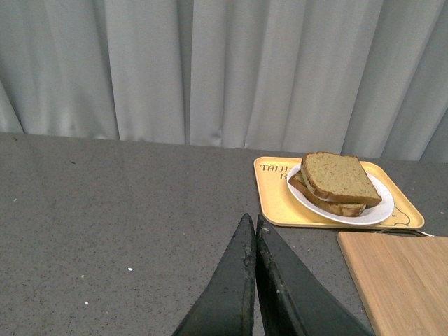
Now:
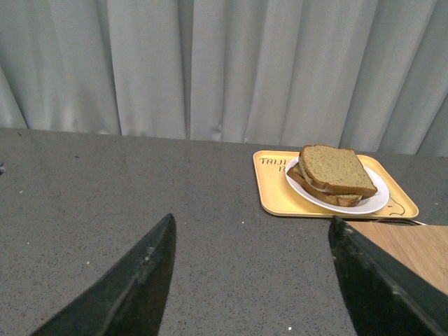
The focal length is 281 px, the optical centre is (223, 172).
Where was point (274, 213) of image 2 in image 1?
[275, 223]
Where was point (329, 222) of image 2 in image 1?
[332, 232]
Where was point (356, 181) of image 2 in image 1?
[360, 190]
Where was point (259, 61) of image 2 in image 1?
[260, 65]
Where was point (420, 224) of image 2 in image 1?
[426, 235]
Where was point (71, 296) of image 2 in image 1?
[64, 313]
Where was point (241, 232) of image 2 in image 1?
hidden
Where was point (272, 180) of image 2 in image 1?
[273, 188]
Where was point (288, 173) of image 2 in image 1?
[289, 181]
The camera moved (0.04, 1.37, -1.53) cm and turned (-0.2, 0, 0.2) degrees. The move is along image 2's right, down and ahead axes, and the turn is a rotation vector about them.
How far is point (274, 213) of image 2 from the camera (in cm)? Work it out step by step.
Match in image 1: (275, 223)
Lens distortion: small
With the camera's turn undone = (275, 223) rotated by (0.2, 0, -0.2) degrees = (275, 222)
Disparity in y = 222 − 213 = 9 px, too small to triangulate
Depth by eye ≈ 50.7 cm
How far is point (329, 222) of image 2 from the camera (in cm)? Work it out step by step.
Match in image 1: (332, 232)
Lens distortion: small
With the camera's turn undone = (332, 232) rotated by (0.2, 0, -0.2) degrees = (332, 231)
Disparity in y = 231 − 222 = 9 px, too small to triangulate
Depth by eye ≈ 51.0 cm
